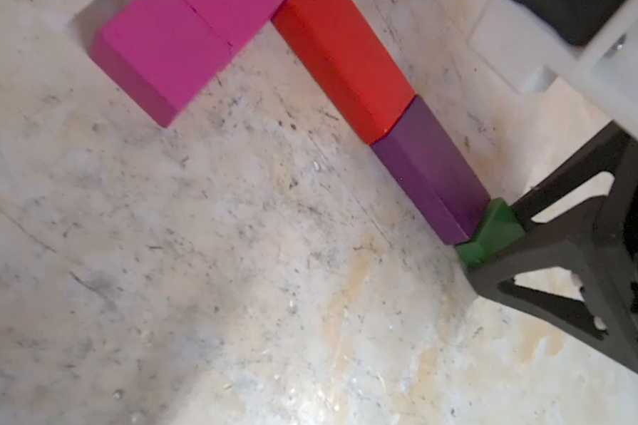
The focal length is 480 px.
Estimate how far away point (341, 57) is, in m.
0.19
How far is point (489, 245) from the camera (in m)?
0.22
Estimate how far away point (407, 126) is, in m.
0.20
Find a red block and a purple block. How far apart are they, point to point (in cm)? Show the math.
Red block: pixel (330, 36), depth: about 18.6 cm
Purple block: pixel (420, 155), depth: about 20.6 cm
Difference in the image plane: about 5.5 cm
Depth difference = 20.6 - 18.6 = 2.0 cm
Total distance = sqrt(difference in the image plane^2 + depth difference^2) = sqrt(5.5^2 + 2.0^2) = 5.9 cm
